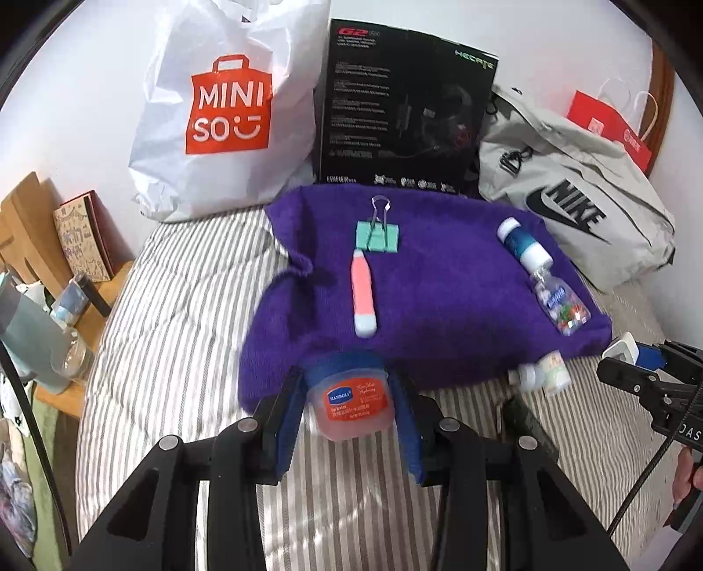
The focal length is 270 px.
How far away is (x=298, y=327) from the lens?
175 millimetres

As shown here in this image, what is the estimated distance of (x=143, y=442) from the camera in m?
0.138

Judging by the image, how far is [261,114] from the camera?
0.195 meters

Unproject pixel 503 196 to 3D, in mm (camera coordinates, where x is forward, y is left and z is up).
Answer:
(326, -229, 158)

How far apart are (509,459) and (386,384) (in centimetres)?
5.9

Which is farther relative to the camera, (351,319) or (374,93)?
(374,93)

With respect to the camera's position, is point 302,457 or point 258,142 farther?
point 258,142

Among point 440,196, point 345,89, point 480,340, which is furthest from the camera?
point 440,196

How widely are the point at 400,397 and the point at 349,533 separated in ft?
0.362

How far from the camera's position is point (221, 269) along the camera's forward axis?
0.803ft

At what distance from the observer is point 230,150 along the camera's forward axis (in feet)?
0.710

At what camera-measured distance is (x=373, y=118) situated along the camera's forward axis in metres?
0.267

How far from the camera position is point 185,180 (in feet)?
0.752

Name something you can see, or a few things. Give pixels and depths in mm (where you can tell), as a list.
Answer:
- green binder clip (377, 234): 259 mm
- blue-lidded lip balm jar (349, 402): 102 mm
- blue-and-white bottle (522, 244): 264 mm
- clear sanitizer bottle (560, 302)
- striped bedcover (184, 333): 199 mm
- purple towel (431, 299): 233 mm

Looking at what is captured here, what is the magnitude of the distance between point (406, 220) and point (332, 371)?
240mm

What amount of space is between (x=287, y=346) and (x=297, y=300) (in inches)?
1.79

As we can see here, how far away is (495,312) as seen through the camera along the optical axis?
0.231 m

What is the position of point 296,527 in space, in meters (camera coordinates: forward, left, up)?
(0.123, 0.031, -0.138)
